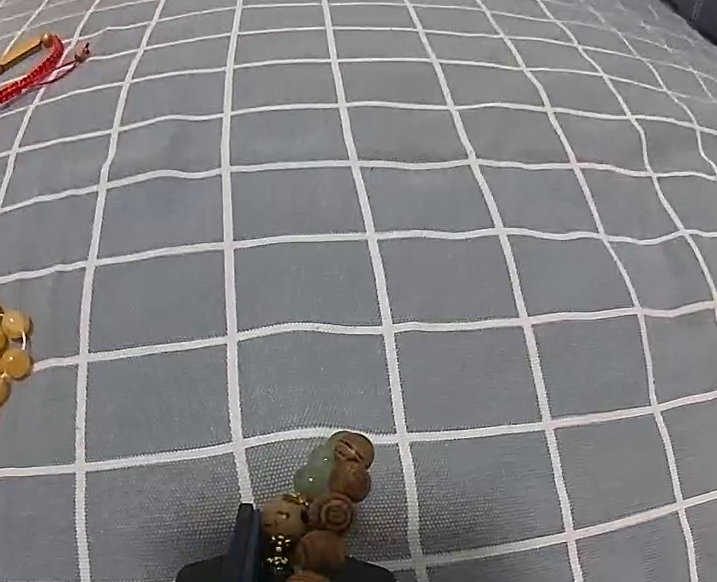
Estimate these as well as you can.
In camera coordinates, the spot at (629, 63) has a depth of 11.1 in.
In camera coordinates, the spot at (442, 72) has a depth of 9.7 in.
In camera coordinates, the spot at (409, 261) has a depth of 7.2 in.
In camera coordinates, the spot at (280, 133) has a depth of 8.3 in.
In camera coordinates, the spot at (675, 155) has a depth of 9.3 in.
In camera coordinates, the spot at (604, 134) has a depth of 9.2 in.
